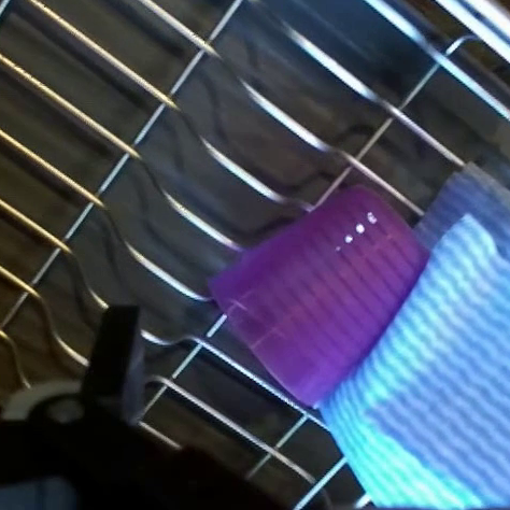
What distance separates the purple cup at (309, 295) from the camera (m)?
Depth: 0.337 m.
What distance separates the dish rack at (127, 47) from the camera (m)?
Depth: 0.373 m.
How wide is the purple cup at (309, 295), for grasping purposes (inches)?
My estimate is 3.3 in.
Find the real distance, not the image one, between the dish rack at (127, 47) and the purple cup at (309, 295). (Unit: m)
The distance is about 0.145 m.
